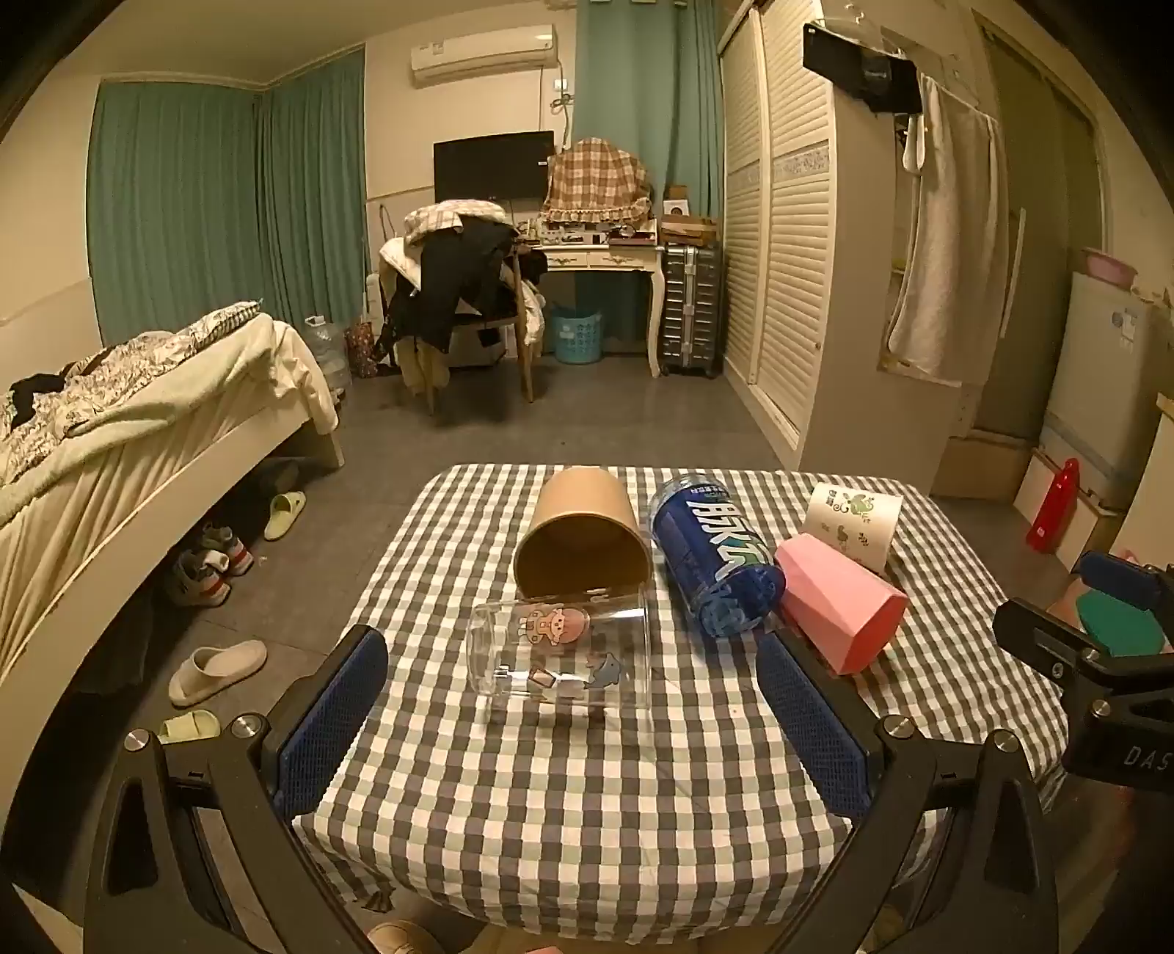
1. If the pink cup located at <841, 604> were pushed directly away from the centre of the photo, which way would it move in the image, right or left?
right
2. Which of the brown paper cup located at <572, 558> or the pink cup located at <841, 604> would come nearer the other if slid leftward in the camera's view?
the pink cup
